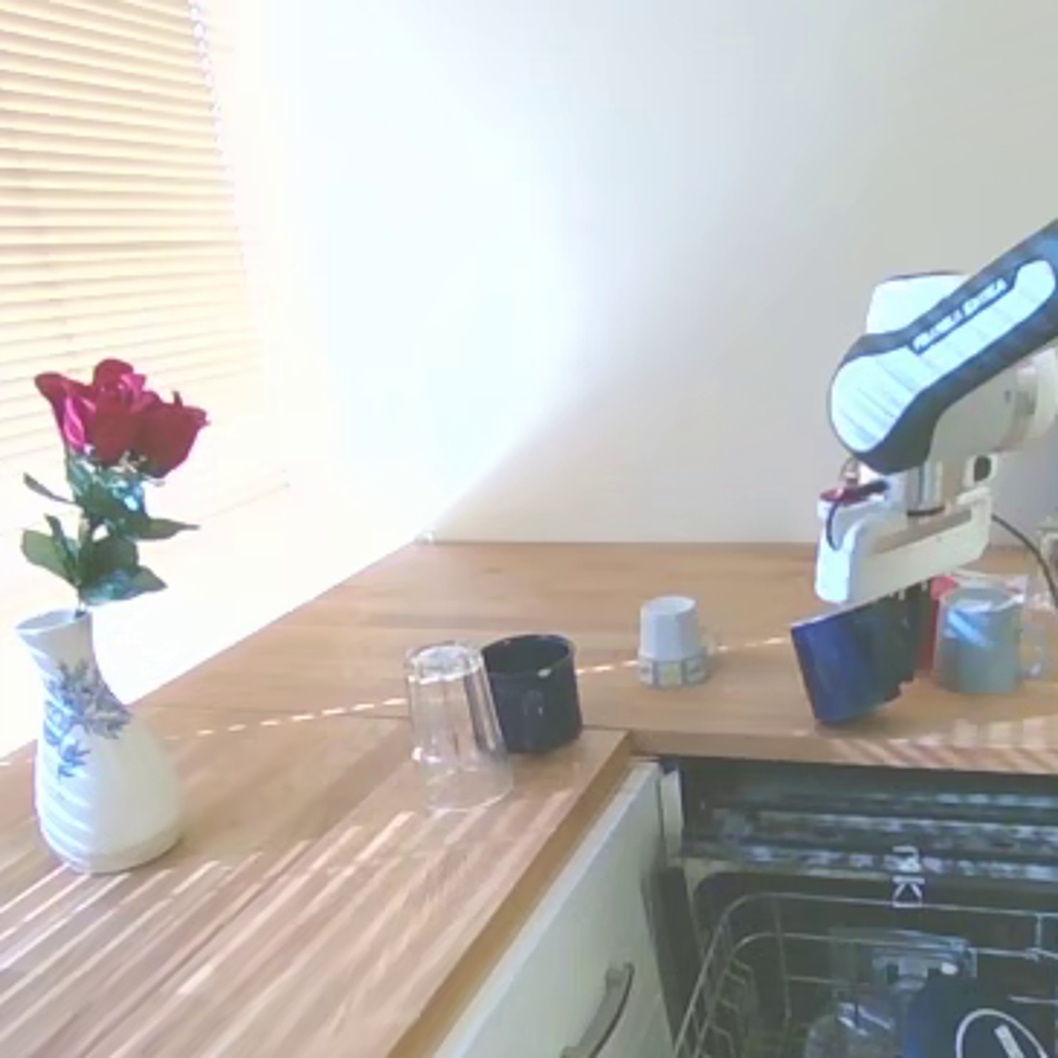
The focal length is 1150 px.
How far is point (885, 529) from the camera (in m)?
0.94
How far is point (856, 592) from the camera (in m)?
0.94
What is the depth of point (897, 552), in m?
0.96
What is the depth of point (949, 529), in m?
1.00
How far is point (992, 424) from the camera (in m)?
0.82
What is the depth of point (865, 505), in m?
0.94
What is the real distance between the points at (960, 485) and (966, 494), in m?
0.03
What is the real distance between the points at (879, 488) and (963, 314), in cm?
23.4
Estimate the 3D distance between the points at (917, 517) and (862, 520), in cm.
6.2
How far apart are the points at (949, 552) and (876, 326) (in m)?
0.21
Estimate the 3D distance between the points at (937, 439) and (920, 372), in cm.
5.9
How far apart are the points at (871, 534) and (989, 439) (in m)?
0.14
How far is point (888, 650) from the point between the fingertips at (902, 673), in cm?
3.1
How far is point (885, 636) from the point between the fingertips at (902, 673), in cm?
4.6
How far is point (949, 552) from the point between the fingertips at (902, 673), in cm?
11.9
